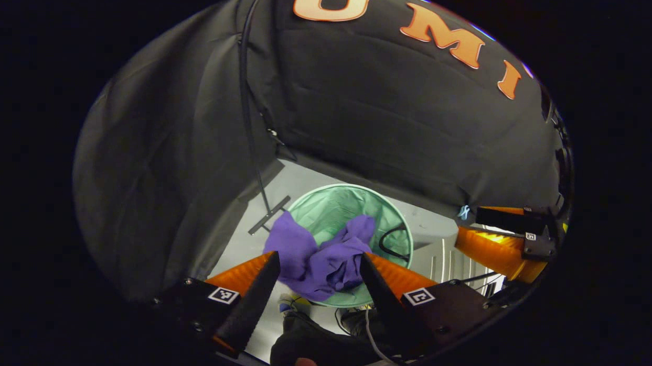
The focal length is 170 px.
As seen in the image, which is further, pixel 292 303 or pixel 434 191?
pixel 434 191

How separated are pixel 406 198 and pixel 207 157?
113.8 cm

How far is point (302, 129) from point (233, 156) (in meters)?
0.386

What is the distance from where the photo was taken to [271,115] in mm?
779

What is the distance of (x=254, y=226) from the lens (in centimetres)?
82.8

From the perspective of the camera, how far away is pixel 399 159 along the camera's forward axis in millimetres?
826

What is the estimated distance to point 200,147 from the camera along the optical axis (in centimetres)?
51.7

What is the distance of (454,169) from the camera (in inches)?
29.44

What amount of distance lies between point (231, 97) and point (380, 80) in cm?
62.1

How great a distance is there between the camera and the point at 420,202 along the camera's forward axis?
1.000 metres

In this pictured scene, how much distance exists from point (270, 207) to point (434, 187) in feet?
3.255

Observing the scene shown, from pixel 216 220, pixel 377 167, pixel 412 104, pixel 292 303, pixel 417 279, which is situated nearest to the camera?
pixel 417 279

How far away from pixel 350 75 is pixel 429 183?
80.5 cm

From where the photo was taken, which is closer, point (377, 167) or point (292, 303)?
point (292, 303)

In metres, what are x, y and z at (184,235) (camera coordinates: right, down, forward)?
(-0.640, 0.272, 0.518)

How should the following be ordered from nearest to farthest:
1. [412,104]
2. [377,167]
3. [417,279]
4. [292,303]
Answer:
1. [417,279]
2. [292,303]
3. [412,104]
4. [377,167]

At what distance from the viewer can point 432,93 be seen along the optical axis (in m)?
0.479

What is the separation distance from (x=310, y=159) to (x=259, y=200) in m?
0.410

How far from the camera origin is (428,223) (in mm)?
950

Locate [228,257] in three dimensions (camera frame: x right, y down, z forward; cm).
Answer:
(-52.9, 46.4, 72.1)

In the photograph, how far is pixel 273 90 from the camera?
0.650 metres

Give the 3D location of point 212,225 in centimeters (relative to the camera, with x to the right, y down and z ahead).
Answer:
(-58.8, 25.3, 70.0)
